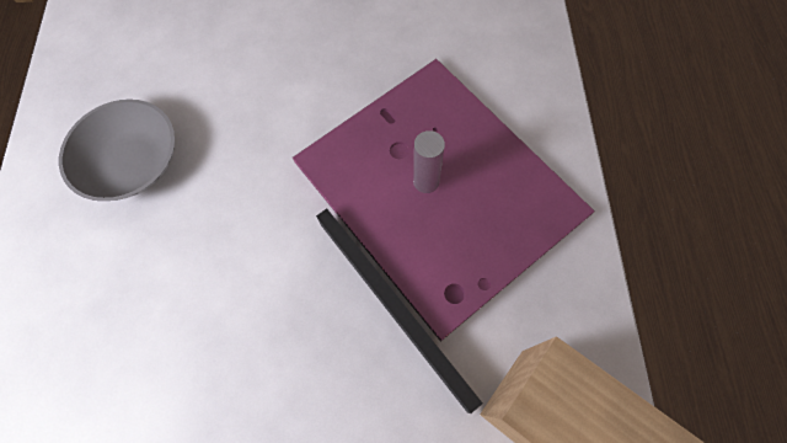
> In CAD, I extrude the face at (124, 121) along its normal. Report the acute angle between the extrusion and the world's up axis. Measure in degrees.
46°.
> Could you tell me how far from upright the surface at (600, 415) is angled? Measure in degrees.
90°.
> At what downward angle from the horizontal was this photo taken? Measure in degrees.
69°.
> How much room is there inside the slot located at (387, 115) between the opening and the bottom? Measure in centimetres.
0.4cm.
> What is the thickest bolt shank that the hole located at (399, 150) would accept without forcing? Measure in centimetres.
1.6cm.
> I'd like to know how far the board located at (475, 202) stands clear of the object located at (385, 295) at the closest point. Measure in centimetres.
0.5cm.
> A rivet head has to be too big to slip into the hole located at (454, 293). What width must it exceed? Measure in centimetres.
1.5cm.
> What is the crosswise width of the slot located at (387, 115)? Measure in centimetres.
0.8cm.
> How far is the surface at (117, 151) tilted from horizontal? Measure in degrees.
0°.
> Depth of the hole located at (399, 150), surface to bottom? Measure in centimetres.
0.4cm.
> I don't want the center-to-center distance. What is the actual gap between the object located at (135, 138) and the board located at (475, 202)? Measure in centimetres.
9.4cm.
